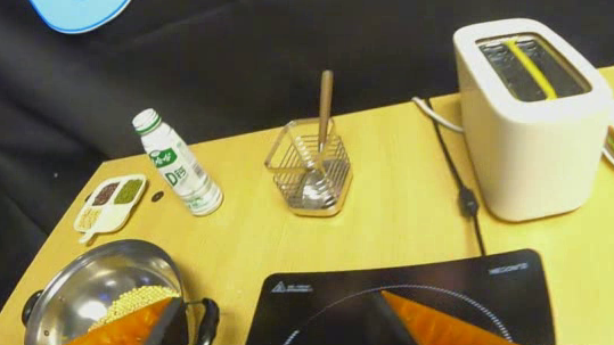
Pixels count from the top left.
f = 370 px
Taking depth into account, what's the distance between the spot at pixel (518, 285) and the spot at pixel (387, 7)? In cm, please.
57.3 cm
Of the spot at pixel (363, 84) and the spot at pixel (387, 7), which is a longer way from the camera?
The spot at pixel (363, 84)
Work out how far the spot at pixel (373, 47) is from the camera's viewpoint. In cm, please.
66.9 cm
In this image, which is closer: the spot at pixel (297, 46) or the spot at pixel (248, 124)?
The spot at pixel (297, 46)
Let me know the depth of the spot at pixel (518, 285). In cm, please.
26.6 cm
Say how far the spot at pixel (373, 47) is from the spot at pixel (363, 84). In cm, please.
9.5 cm
Work out how far the spot at pixel (431, 153) is from the camera's viewpoint. In cm, please.
50.3 cm
